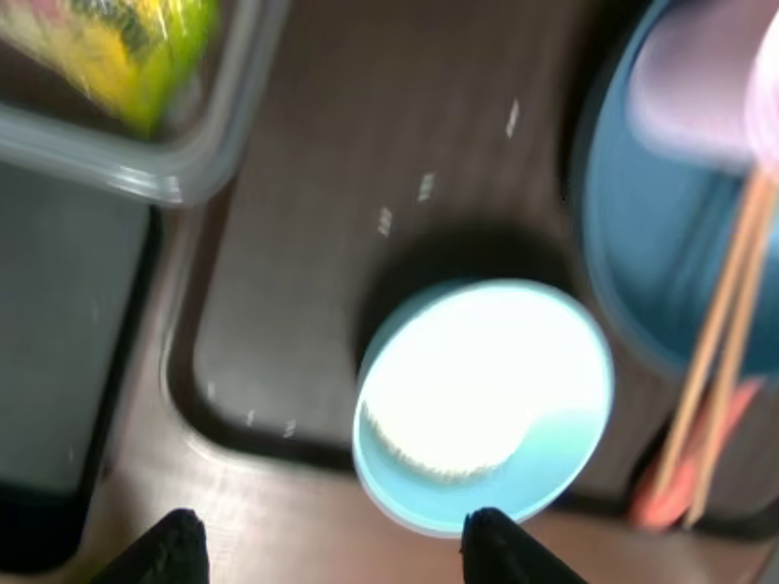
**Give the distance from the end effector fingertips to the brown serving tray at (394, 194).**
0.204 m

